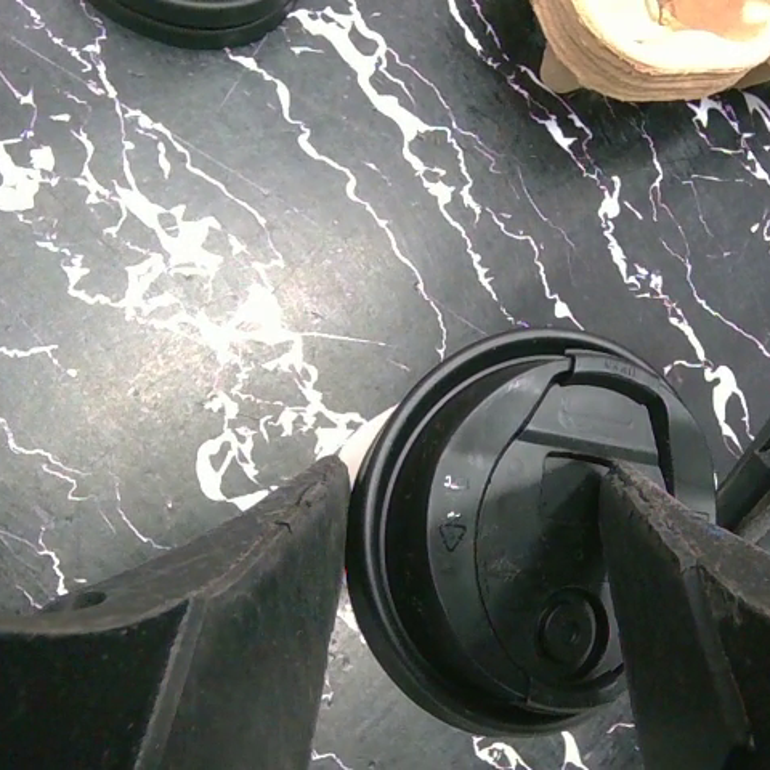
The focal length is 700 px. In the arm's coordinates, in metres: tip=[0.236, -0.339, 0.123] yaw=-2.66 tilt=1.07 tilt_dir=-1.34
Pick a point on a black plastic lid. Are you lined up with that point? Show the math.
Black plastic lid: at (478, 586)
Spot straight below the gripper: (472, 474)
Error right in the picture ≈ -0.005 m
Error up in the picture ≈ -0.021 m
Picture right, in the arm's axes = (cos(yaw), sin(yaw)) = (cos(-2.66), sin(-2.66)) = (-0.886, -0.463)
Picture up, in the arm's axes = (-sin(yaw), cos(yaw)) = (0.463, -0.886)
Move = error right × picture right + error up × picture up = -0.005 × (-0.886, -0.463) + (-0.021) × (0.463, -0.886) = (-0.005, 0.021) m
Target = tip + move = (0.236, -0.339) + (-0.005, 0.021) = (0.231, -0.318) m
Distance to move = √((-0.005)² + 0.021²) = 0.022 m
Lined up (within 0.02 m)? 0.022 ≥ 0.02, so no
